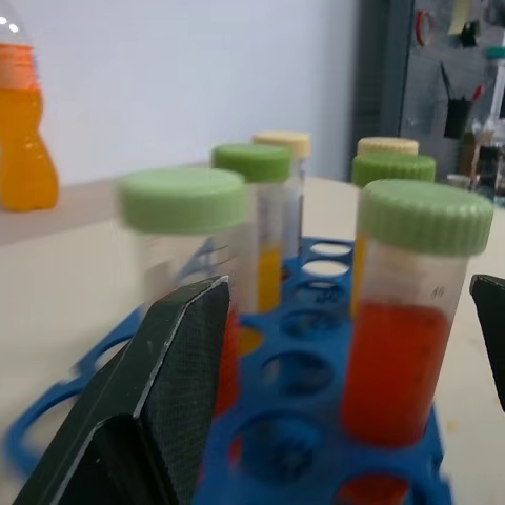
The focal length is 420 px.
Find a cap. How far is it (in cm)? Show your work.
Location: (425, 218)
Edges: (360, 204), (488, 230)
Size in pixels = sqrt((488 - 360)^2 + (230 - 204)^2) = 131 px
True size: about 3.4 cm
Depth = focal length * true size / size in pixels = 420 * 3.4 / 131 = 10.9 cm
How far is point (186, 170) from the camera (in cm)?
13.3
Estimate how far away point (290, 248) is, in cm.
26.3
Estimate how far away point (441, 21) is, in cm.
118.2
